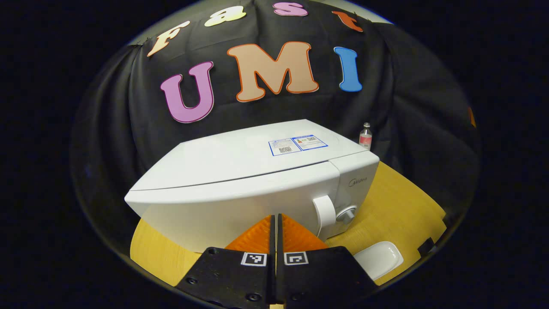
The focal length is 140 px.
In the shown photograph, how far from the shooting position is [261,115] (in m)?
0.561

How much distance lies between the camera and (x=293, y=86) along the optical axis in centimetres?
50.4

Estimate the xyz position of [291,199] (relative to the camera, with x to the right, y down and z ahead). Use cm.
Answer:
(1.8, 5.2, 13.9)

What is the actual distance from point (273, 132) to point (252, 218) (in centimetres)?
20.2

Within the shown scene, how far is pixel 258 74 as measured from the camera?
0.470 meters

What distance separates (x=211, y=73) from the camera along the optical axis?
44.6 cm

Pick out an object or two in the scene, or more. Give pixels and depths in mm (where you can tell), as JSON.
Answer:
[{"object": "round knob", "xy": [346, 213], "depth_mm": 181}, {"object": "small bottle", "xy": [365, 136], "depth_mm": 480}, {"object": "white microwave oven", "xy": [253, 180], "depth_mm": 143}, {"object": "paper label", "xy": [298, 140], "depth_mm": 228}, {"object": "yellow wooden bench", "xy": [398, 205]}, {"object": "curved door handle", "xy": [324, 215], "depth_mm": 134}]

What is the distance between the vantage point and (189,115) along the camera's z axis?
52.4cm

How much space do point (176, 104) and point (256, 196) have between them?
66.3 cm

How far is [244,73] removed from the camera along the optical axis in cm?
46.1

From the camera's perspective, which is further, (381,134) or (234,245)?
(381,134)

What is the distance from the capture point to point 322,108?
555mm

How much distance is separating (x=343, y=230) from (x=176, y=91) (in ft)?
2.798

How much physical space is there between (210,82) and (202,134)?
0.277 metres

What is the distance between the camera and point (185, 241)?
159 mm

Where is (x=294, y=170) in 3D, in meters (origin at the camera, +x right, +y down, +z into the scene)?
(0.023, 0.018, 0.152)

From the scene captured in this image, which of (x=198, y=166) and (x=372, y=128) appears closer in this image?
(x=198, y=166)

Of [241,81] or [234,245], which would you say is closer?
[234,245]
